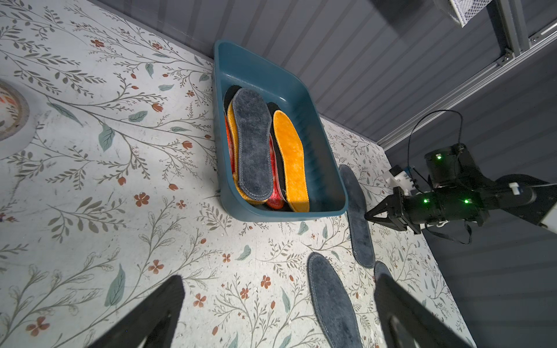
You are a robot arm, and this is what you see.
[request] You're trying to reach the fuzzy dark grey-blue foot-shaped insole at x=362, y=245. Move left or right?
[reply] It's right for the fuzzy dark grey-blue foot-shaped insole at x=362, y=245.
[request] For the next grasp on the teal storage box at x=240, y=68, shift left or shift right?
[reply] Left!
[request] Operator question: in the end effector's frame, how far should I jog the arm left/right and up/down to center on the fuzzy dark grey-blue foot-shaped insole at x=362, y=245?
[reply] Aligning the claw with the fuzzy dark grey-blue foot-shaped insole at x=362, y=245 in the gripper frame takes 192 mm to the right and 249 mm down.
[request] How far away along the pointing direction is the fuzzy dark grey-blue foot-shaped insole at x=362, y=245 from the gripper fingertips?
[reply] 264 mm more.
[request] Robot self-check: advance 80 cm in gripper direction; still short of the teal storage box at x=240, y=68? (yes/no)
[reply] no
